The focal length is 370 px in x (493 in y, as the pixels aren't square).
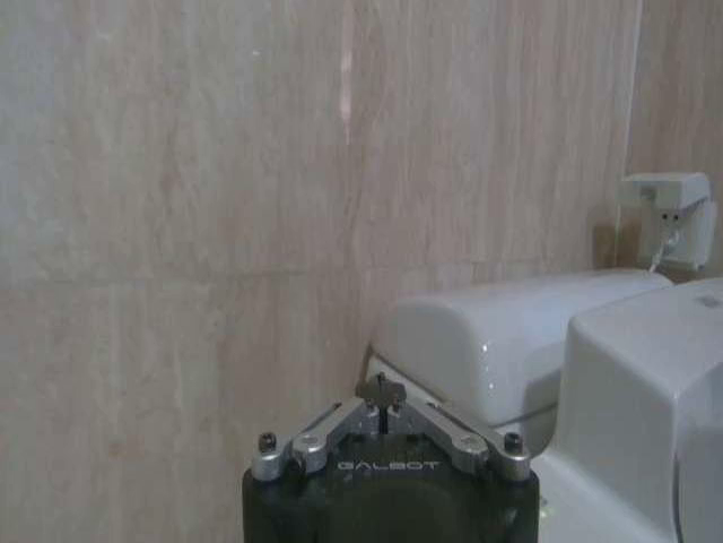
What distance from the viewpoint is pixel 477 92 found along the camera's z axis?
0.491 meters

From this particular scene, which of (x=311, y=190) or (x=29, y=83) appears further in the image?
(x=311, y=190)

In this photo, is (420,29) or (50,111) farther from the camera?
(420,29)

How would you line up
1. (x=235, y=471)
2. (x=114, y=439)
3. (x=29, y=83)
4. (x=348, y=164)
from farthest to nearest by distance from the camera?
(x=348, y=164) → (x=235, y=471) → (x=114, y=439) → (x=29, y=83)

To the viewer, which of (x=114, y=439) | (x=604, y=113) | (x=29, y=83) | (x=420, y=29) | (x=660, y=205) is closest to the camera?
(x=29, y=83)

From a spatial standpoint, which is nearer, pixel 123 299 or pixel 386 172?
pixel 123 299

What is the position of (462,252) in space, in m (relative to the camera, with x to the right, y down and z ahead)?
(0.132, -0.024, 0.499)

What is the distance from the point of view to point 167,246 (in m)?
0.292

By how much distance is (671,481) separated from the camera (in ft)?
0.624

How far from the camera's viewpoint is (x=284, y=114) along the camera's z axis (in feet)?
1.112

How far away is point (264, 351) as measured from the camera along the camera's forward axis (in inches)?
13.57

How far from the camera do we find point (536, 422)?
0.290 m

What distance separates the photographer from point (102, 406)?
275 millimetres

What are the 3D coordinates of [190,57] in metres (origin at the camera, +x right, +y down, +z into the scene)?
(-0.140, -0.131, 0.291)

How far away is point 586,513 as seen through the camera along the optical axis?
0.681 feet

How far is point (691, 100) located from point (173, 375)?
92.8cm

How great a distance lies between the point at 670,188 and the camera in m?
0.606

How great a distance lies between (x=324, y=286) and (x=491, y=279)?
0.283 metres

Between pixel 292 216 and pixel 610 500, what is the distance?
0.957ft

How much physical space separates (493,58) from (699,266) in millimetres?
521

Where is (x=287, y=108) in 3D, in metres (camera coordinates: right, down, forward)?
(-0.072, -0.117, 0.340)

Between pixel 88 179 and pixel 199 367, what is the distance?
0.440ft

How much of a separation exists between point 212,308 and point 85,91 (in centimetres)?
14.7
